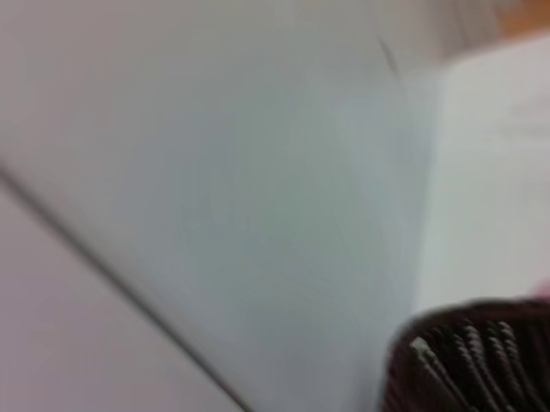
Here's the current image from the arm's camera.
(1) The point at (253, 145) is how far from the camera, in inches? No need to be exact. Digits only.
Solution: 12
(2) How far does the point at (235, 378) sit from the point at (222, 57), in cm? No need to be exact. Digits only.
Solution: 17
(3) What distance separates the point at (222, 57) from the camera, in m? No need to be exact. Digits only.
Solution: 0.29
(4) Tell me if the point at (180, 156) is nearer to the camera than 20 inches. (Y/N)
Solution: Y
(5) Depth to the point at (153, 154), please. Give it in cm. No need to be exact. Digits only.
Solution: 24
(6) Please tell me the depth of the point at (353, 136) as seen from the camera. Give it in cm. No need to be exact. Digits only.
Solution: 43
